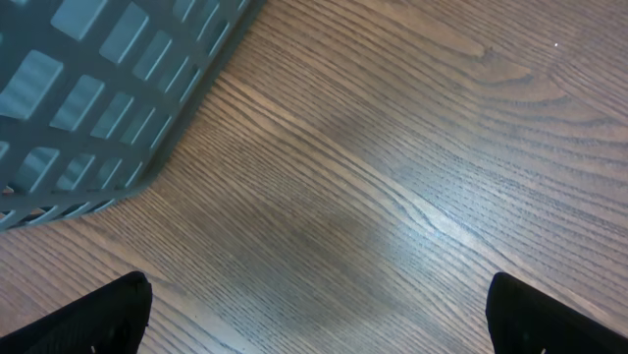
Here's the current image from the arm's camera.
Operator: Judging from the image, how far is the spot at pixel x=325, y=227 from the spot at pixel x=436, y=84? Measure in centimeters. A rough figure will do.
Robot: 14 centimeters.
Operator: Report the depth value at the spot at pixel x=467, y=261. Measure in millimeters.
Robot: 231 millimeters.
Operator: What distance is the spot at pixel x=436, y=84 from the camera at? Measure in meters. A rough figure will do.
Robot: 0.24 meters.
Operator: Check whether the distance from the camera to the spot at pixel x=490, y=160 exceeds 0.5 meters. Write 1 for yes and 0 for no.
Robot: 0
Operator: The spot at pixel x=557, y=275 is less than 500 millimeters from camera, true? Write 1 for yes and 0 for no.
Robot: 1
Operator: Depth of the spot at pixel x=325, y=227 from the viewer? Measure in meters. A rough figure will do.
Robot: 0.24 meters.
